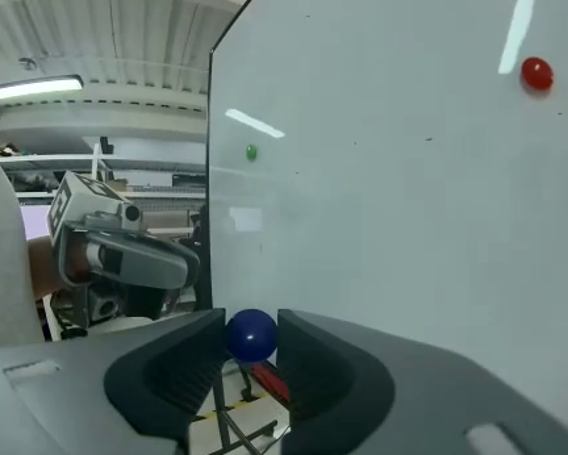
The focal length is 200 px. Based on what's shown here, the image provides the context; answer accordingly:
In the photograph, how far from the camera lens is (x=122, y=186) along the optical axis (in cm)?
181.7

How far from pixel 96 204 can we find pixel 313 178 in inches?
10.48

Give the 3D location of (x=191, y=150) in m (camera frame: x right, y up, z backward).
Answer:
(-1.755, 1.483, -3.371)

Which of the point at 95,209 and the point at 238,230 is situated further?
the point at 238,230

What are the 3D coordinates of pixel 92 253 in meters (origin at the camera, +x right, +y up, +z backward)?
(-0.164, -0.025, -0.126)

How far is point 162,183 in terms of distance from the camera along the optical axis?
3.065m

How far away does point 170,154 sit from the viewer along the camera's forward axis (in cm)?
315.7

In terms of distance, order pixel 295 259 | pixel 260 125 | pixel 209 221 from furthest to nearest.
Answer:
pixel 209 221
pixel 260 125
pixel 295 259

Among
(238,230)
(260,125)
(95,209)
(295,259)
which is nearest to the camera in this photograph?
(95,209)

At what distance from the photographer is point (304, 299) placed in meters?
0.290

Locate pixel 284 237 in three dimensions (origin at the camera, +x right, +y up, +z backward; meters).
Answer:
(0.001, -0.016, -0.317)

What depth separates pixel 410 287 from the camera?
0.602ft

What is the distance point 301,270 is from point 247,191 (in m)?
0.195

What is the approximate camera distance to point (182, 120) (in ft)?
8.209

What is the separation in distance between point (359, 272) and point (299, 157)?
0.180 meters

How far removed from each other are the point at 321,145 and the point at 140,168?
285.2 cm

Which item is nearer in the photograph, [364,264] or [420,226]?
[420,226]

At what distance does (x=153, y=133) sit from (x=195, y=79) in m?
1.093

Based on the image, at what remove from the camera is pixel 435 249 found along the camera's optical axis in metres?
0.166

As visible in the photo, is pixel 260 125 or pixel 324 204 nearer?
pixel 324 204

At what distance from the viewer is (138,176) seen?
9.146ft

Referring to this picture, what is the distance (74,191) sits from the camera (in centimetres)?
12.5

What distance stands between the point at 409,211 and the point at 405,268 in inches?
2.26
